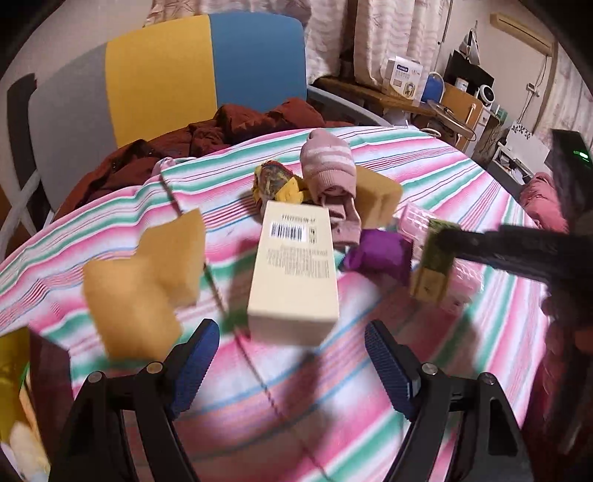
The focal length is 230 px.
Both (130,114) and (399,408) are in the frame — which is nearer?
(399,408)

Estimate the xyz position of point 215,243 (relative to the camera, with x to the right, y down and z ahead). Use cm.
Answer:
(-7.1, -1.4, 20.4)

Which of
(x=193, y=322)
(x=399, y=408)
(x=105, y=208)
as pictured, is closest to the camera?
(x=399, y=408)

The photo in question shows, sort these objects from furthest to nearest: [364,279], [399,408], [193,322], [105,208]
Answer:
[105,208] → [364,279] → [193,322] → [399,408]

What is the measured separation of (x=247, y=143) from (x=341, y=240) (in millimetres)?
239

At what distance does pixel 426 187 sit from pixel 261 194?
28.5cm

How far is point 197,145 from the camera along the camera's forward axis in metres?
0.521

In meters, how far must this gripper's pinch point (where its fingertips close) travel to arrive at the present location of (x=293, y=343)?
0.029

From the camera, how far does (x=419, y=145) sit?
0.432m

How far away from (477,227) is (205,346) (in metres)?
0.400

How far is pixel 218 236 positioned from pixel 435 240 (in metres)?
0.192

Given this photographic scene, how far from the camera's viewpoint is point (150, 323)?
0.116 metres

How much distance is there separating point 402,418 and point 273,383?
9.8 centimetres

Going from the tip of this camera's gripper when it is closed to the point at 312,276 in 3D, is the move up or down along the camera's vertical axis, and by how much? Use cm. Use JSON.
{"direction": "up", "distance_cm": 2.5}

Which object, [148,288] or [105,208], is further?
[105,208]

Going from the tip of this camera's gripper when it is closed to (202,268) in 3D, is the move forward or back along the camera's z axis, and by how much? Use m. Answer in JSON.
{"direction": "forward", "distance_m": 0.036}

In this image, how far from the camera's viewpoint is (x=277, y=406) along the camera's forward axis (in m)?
0.124

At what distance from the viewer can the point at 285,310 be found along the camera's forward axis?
11.7 centimetres

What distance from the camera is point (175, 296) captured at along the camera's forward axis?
14.3 cm

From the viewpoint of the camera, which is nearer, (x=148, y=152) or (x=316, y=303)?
(x=316, y=303)

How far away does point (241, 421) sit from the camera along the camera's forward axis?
115 mm

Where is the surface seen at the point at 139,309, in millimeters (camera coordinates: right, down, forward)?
(-90, 30, 110)

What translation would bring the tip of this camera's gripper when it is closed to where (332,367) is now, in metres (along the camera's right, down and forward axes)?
(0.029, 0.041, 0.014)

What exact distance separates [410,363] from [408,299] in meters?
0.130

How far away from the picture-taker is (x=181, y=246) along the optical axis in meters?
0.149

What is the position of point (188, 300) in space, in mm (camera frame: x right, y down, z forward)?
(-75, 30, 152)

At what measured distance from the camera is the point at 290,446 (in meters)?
0.107
